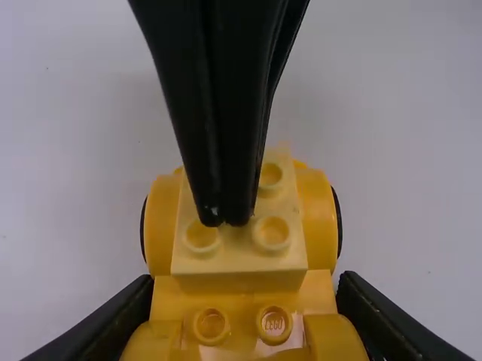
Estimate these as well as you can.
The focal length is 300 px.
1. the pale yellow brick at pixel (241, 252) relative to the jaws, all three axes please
0.1 in to the left, 1.0 in up, 0.5 in back.
